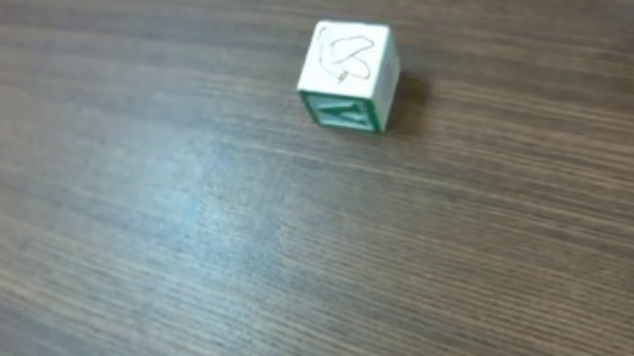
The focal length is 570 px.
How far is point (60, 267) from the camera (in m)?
0.255
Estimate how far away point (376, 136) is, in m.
0.232
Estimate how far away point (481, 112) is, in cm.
22.2
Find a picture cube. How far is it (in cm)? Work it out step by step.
Location: (353, 65)
Edge pixels: (339, 126), (360, 23)
Apparent span = √((360 − 339)² + (126 − 23)²) = 105 px
Actual span ≈ 4.0 cm
Distance from the camera = focal length × actual span ÷ apparent span = 570 × 4.0 ÷ 105 = 21.7 cm
